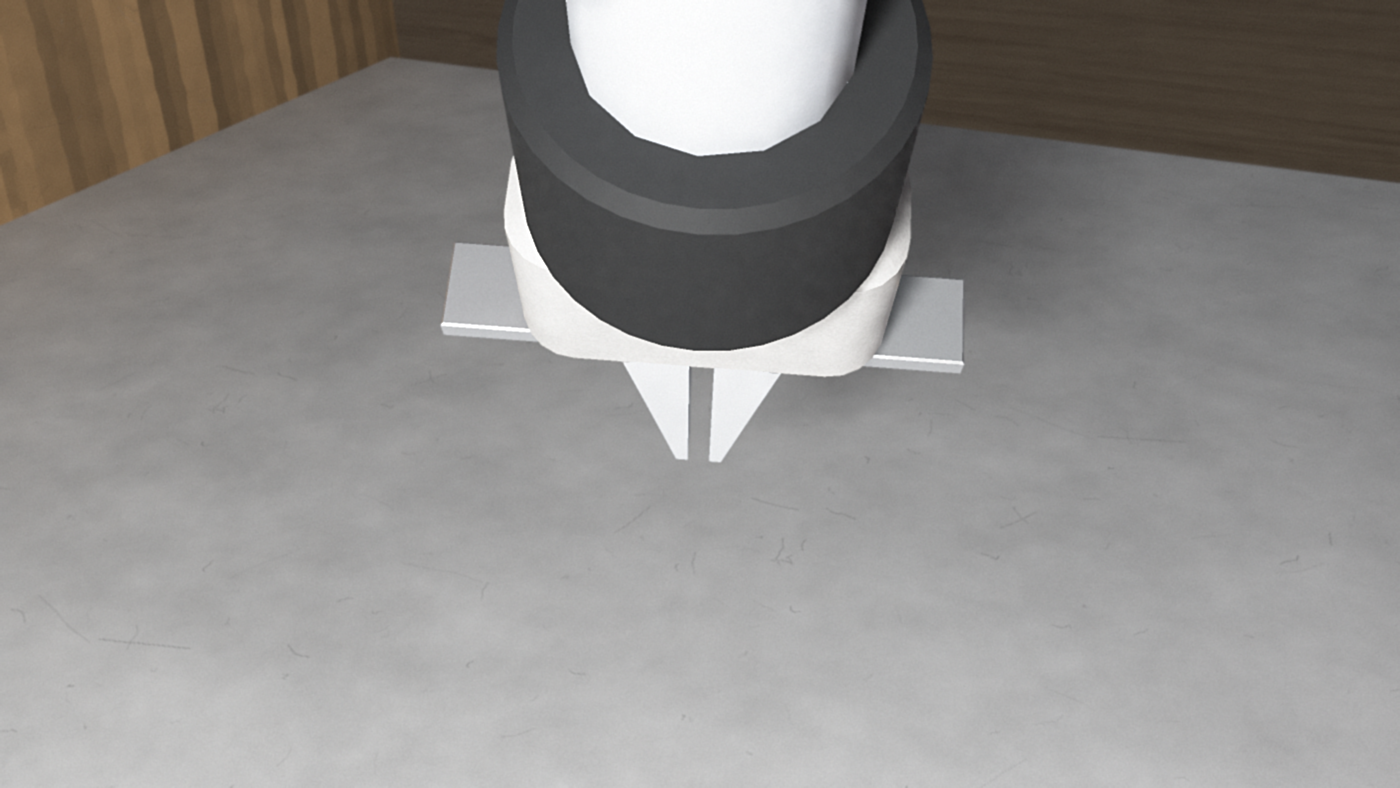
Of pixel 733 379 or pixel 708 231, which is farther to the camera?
pixel 733 379

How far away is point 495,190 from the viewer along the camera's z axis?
100.1 centimetres

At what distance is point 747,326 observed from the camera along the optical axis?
0.906 ft

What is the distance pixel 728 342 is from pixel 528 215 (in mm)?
45

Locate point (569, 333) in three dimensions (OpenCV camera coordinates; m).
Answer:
(-0.028, -0.013, 0.326)

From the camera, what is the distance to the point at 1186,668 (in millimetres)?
548

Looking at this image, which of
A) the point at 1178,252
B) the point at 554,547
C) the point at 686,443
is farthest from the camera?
the point at 1178,252

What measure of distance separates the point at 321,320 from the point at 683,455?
45.9cm

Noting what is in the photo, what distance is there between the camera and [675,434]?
16.28 inches

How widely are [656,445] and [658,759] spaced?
21.1cm

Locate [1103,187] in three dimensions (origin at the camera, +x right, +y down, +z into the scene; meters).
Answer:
(0.259, -0.132, 0.964)

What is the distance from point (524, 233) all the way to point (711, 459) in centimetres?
14.5

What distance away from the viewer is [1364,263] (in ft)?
2.78

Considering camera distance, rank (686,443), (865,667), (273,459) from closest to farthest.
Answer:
(686,443)
(865,667)
(273,459)

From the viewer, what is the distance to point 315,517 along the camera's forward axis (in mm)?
659

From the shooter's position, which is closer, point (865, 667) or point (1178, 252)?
point (865, 667)

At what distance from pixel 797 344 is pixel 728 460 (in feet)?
1.21

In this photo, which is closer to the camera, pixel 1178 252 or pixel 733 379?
pixel 733 379

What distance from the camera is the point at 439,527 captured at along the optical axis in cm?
64.8

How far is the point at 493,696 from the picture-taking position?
1.800ft

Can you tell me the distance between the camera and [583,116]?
0.813 feet

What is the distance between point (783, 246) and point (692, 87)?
35 mm

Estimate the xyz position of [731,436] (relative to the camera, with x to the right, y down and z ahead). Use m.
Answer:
(0.009, 0.012, 0.412)
